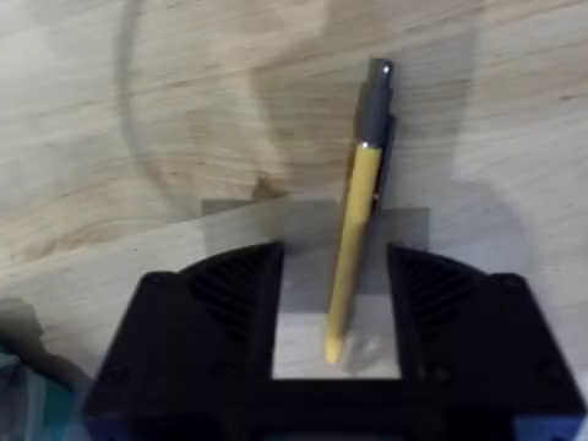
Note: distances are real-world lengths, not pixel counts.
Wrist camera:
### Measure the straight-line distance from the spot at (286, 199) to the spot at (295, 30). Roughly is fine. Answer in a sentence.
The straight-line distance between the spot at (286, 199) and the spot at (295, 30) is 0.07 metres.

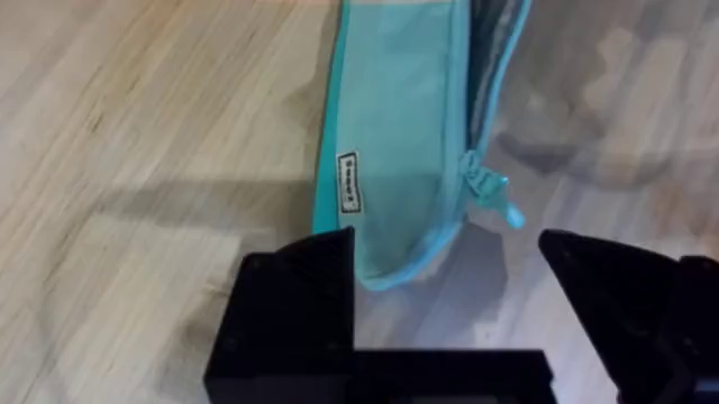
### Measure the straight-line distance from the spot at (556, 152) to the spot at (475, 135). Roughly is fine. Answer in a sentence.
The straight-line distance between the spot at (556, 152) and the spot at (475, 135) is 0.15 metres.

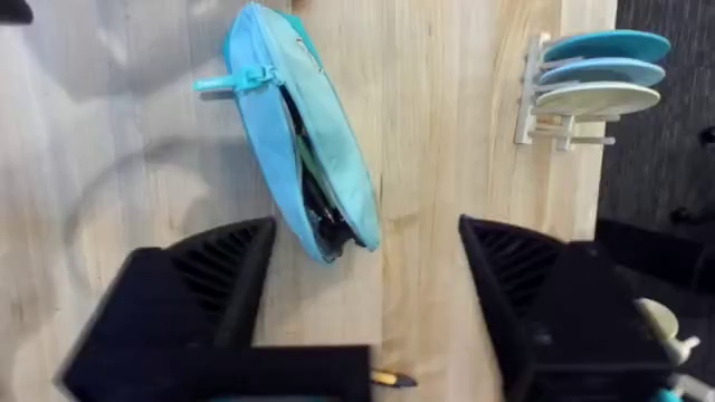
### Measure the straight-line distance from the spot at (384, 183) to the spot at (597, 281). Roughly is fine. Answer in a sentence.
The straight-line distance between the spot at (384, 183) and the spot at (597, 281) is 0.33 metres.

